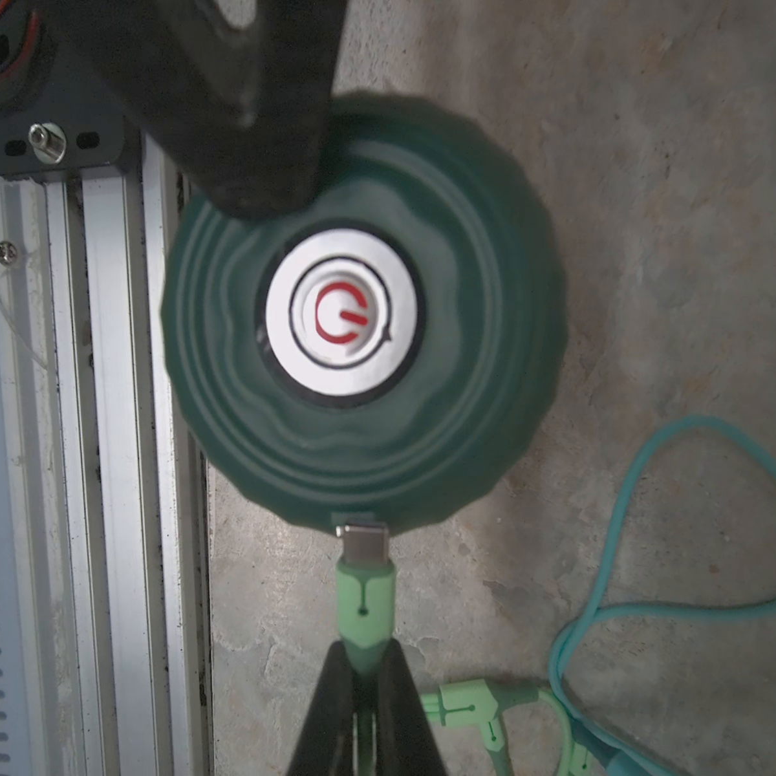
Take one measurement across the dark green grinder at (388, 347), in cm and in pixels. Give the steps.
Real span ≈ 5.7 cm
Edges: (295, 213), (488, 491)
Apparent span = sqrt((488 - 295)^2 + (491 - 213)^2) = 338 px
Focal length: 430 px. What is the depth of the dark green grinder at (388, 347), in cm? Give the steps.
Distance = focal length * real span / apparent span = 430 * 5.7 / 338 = 7.3 cm
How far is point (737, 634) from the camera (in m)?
0.174
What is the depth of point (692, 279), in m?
0.166
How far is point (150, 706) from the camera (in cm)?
21.5
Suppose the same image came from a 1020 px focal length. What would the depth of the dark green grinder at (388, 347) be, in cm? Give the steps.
Distance = focal length * real span / apparent span = 1020 * 5.7 / 338 = 17.2 cm
